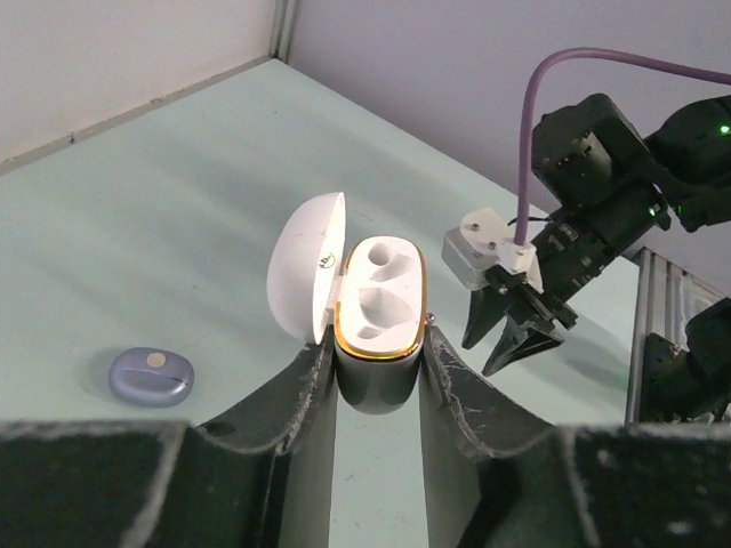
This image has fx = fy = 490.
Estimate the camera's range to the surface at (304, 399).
0.092 m

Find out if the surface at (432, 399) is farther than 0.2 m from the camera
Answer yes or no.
no

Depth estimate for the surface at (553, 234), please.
0.380 m

